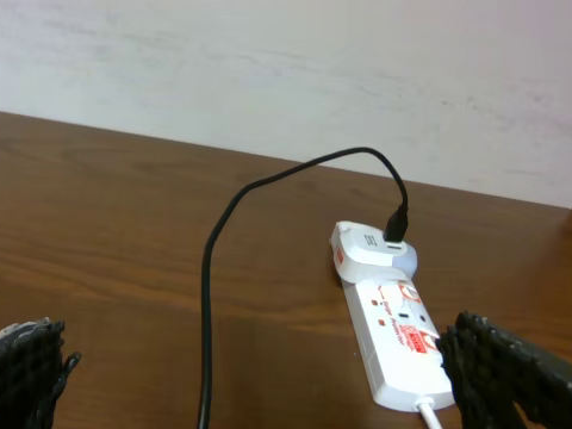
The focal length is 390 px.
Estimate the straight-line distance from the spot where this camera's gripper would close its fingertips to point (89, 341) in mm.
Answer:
221

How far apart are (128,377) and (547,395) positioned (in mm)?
244

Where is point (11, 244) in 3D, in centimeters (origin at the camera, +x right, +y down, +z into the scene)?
(-25.1, 2.8, 32.8)

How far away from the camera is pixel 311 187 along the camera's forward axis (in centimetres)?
55.0

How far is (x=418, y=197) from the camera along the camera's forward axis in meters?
0.622

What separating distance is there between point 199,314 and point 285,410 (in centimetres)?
9.9

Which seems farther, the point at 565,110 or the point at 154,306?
the point at 565,110

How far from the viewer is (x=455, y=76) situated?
581 millimetres

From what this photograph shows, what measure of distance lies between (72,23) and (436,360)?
590mm

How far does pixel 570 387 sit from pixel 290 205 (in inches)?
16.95

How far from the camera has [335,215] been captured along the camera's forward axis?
49.8cm

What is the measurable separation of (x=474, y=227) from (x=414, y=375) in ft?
1.158

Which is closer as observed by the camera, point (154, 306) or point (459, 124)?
point (154, 306)

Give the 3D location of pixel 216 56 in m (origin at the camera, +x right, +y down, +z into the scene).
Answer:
(-0.100, -0.225, 0.541)

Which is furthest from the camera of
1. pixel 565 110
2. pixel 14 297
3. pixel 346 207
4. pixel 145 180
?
pixel 565 110

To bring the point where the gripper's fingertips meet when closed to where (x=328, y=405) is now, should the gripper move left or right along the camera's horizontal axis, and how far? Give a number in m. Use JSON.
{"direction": "right", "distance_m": 0.039}

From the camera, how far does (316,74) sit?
0.565 meters

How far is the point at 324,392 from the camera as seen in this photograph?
27.7 centimetres

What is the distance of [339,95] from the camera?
58.4 centimetres

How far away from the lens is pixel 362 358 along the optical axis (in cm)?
31.1

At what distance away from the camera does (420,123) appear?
615 millimetres

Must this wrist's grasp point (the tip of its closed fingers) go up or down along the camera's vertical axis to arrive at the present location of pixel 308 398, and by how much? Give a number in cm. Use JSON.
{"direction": "down", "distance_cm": 9.2}

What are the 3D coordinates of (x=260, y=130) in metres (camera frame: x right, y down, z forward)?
(-0.041, -0.131, 0.603)

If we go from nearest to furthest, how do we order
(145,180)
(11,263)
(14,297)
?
1. (14,297)
2. (11,263)
3. (145,180)

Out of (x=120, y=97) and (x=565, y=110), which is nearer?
(x=120, y=97)

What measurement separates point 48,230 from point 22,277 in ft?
0.223

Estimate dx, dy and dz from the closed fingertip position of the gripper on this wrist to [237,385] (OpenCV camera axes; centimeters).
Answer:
(-2.3, 8.3, 16.9)
